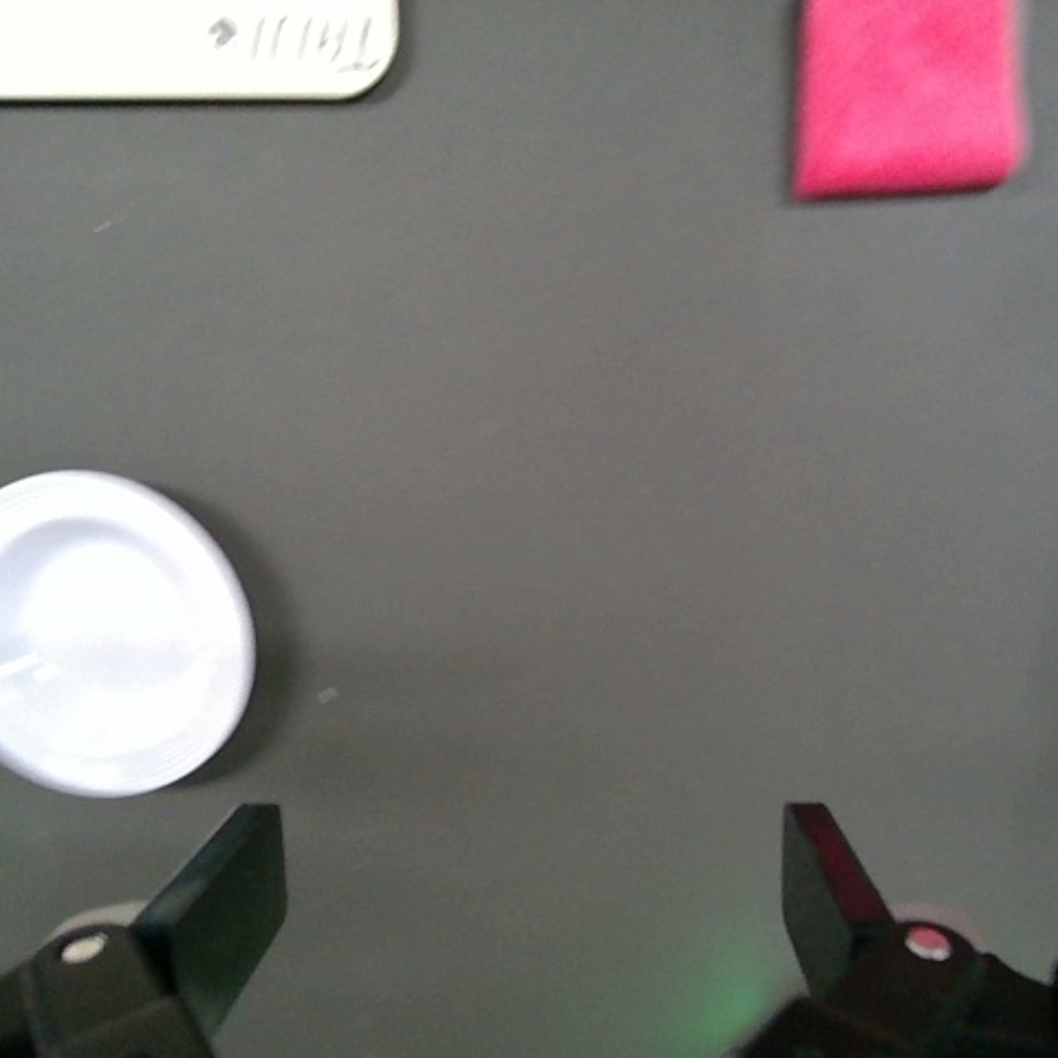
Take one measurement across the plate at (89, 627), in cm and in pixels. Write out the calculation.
Physical size: about 22.0 cm
Opposite edges: (13, 485), (163, 785)
Apparent size = sqrt((163 - 13)^2 + (785 - 485)^2) = 335 px
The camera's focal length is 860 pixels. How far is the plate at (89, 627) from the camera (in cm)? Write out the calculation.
Distance from the camera = focal length * physical size / apparent size = 860 * 22.0 / 335 = 56.5 cm
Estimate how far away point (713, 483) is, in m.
0.540
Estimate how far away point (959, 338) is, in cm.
51.1
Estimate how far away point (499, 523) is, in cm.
55.6
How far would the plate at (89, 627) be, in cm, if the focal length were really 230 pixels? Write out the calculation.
Distance from the camera = focal length * physical size / apparent size = 230 * 22.0 / 335 = 15.1 cm
